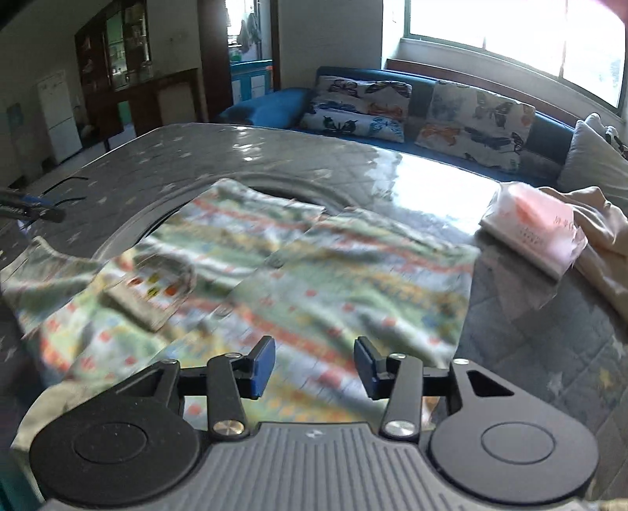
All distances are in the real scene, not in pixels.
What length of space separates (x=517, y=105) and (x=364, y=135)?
36.20 inches

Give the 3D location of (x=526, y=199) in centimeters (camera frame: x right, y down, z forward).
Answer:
(23.8, -8.1, 25.7)

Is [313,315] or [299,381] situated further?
[313,315]

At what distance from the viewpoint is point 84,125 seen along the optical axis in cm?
308.4

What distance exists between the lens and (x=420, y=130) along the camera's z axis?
1458 mm

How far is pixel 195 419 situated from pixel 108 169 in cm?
58.5

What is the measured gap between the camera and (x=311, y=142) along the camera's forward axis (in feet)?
1.634

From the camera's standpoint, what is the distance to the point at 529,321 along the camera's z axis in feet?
0.673

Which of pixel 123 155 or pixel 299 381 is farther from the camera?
pixel 123 155

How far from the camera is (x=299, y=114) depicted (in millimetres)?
1591

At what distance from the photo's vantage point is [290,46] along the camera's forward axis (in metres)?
1.640

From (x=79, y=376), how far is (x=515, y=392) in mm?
243

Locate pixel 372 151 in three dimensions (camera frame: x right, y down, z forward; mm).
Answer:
(102, -208, 468)

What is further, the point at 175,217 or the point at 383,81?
the point at 383,81

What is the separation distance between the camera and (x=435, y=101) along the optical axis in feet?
4.407

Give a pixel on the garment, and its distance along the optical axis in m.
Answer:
(298,275), 0.249 m

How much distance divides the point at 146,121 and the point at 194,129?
2.733 meters

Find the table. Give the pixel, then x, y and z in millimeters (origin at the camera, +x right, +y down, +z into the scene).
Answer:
(550, 354), at (199, 69, 179)

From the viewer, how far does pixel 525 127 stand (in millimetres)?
1138
